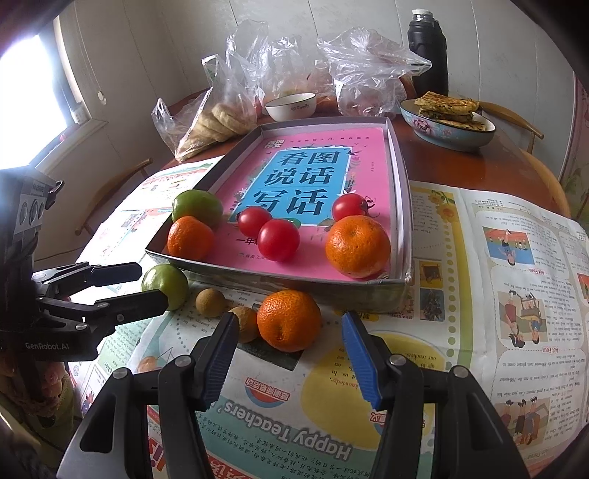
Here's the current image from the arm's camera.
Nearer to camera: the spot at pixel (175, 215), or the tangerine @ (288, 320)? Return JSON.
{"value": "tangerine @ (288, 320)"}
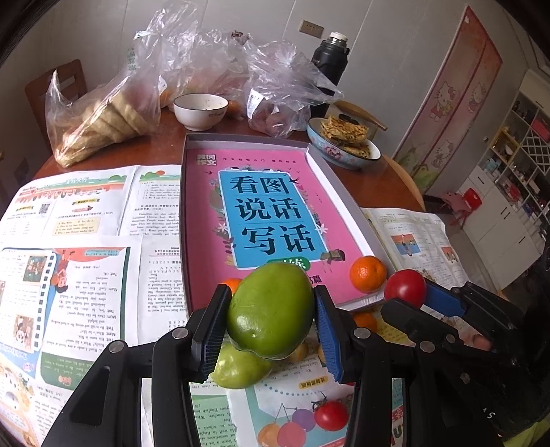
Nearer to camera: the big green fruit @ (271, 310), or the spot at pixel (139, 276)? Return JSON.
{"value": "big green fruit @ (271, 310)"}
